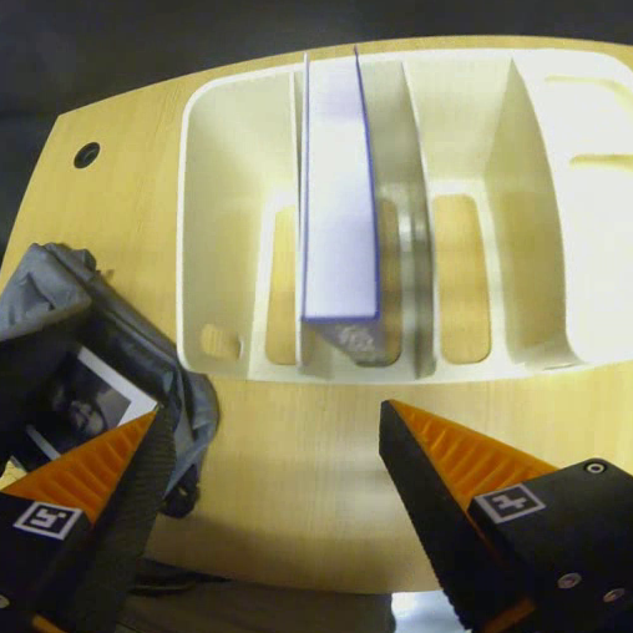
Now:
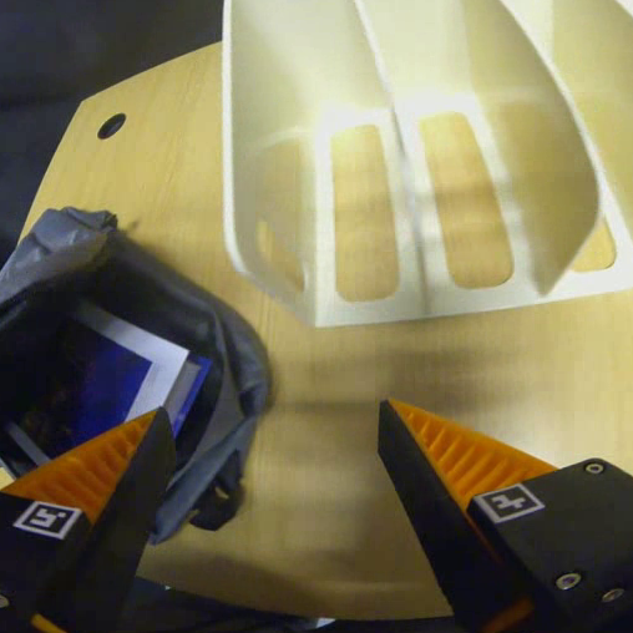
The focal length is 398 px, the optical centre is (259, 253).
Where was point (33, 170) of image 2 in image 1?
[12, 180]
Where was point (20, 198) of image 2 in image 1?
[1, 205]
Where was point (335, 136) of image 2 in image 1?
[279, 212]
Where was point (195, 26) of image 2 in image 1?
[166, 60]
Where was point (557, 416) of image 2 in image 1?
hidden
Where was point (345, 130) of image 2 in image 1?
[290, 205]
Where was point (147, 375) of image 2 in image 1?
[128, 403]
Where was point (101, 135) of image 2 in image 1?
[77, 162]
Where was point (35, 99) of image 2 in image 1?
[12, 114]
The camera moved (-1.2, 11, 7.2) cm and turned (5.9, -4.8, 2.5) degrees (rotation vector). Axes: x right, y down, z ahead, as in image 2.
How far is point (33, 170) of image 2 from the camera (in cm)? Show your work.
Same point in image 1: (12, 180)
Lens distortion: too large to triangulate
Depth ≈ 67.3 cm
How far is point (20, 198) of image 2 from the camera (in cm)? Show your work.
Same point in image 1: (1, 205)
Lens distortion: too large to triangulate
Depth ≈ 70.5 cm
